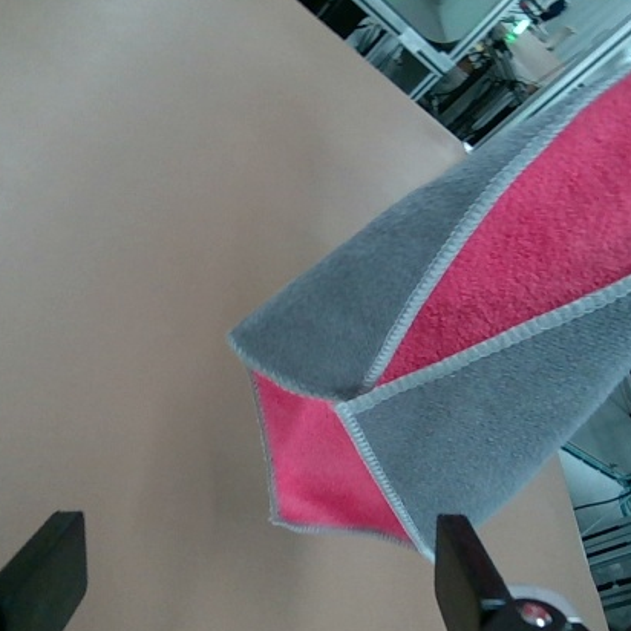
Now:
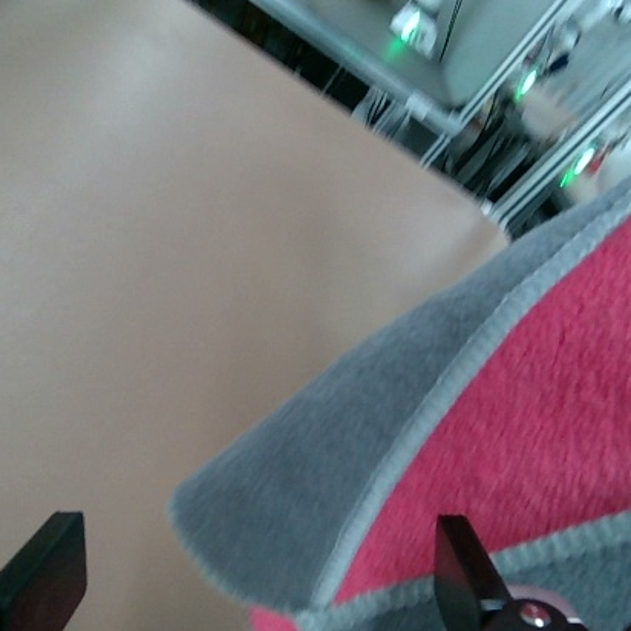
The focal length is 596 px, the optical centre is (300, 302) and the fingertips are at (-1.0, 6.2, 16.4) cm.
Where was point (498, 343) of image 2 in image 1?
[489, 209]
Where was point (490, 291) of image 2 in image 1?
[482, 175]
